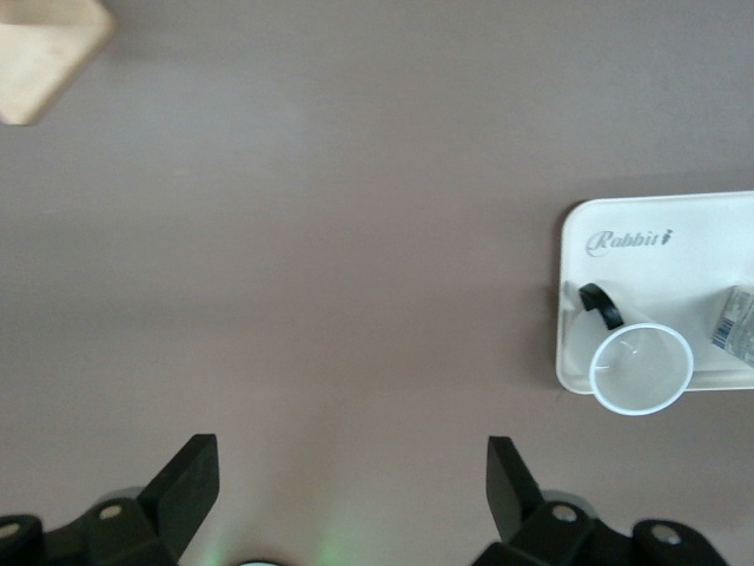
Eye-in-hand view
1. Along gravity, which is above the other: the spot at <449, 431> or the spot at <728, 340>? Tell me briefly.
Of the spot at <449, 431> and the spot at <728, 340>, the spot at <728, 340> is higher.
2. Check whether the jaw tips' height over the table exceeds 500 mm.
No.
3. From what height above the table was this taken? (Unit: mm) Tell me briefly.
The camera is 495 mm above the table.
